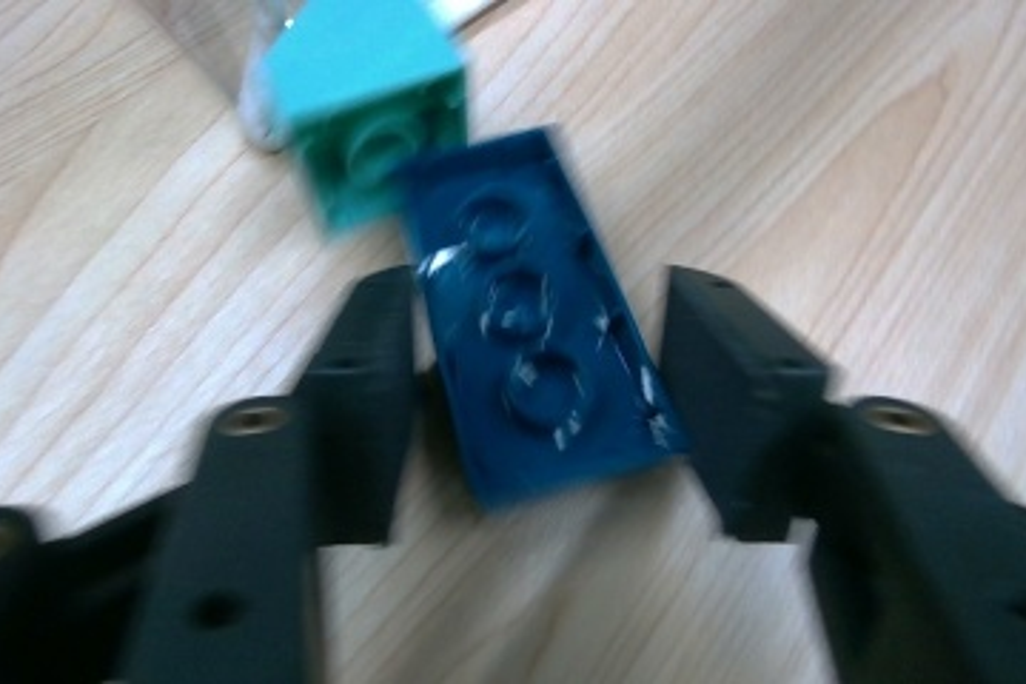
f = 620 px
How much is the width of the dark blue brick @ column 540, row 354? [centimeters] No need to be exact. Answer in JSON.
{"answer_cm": 3}
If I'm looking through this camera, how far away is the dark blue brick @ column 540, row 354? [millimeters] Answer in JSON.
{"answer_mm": 97}
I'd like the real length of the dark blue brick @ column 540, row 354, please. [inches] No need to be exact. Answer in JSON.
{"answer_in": 2}
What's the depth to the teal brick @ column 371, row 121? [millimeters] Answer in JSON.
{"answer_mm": 97}
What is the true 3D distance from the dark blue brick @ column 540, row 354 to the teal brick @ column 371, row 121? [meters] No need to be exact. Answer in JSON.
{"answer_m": 0.05}
